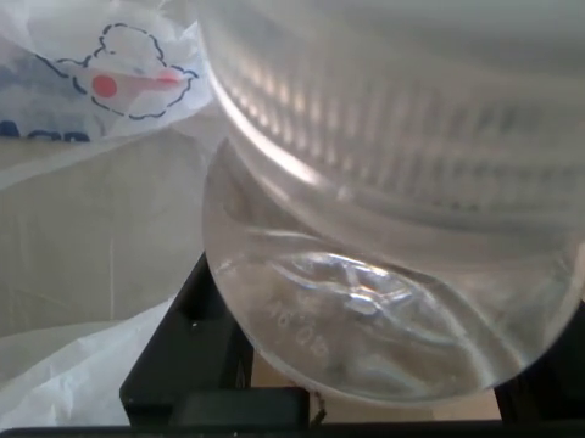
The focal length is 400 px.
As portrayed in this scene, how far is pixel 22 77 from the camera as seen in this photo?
22.0cm

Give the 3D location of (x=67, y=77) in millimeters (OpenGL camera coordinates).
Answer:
(-128, 81, -236)

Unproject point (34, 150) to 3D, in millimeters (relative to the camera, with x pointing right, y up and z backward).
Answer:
(-138, 37, -223)

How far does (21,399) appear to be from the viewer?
0.132 meters

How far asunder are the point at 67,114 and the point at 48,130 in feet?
0.048

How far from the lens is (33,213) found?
0.211 m

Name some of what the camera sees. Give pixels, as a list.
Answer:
- bottle (399,219)

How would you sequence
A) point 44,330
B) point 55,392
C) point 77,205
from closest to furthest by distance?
point 55,392 → point 44,330 → point 77,205

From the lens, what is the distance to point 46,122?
230 millimetres

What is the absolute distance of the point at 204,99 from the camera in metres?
0.271

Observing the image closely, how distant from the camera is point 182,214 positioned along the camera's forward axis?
0.859 ft

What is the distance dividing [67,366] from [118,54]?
18.7 cm

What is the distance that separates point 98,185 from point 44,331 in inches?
3.39

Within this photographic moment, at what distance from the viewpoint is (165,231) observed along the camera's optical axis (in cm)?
24.9

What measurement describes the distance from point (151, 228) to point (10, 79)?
104 millimetres

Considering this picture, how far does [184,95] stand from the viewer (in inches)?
10.57

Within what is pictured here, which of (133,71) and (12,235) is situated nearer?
(12,235)

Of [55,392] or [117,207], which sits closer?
[55,392]
